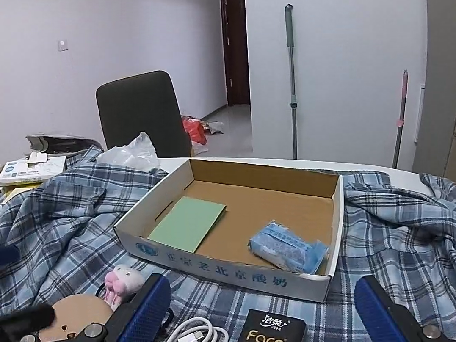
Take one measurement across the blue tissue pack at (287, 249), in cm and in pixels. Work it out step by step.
True span ≈ 7.6 cm
Edge pixels: (254, 235), (320, 264)
Span in pixels = sqrt((320 - 254)^2 + (264 - 235)^2) = 72 px
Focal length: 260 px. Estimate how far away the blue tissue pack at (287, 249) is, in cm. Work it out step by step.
Distance from the camera = focal length * true span / span in pixels = 260 * 7.6 / 72 = 27.4 cm
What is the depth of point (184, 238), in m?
0.305
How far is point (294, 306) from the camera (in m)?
0.230
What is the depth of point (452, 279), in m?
0.212
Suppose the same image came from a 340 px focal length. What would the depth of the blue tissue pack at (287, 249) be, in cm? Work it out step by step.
Distance from the camera = focal length * true span / span in pixels = 340 * 7.6 / 72 = 35.9 cm
